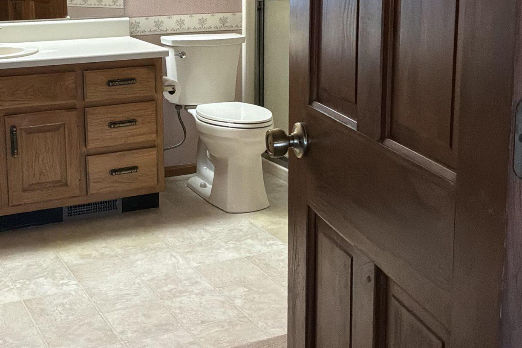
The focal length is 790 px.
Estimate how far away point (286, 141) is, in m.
1.418
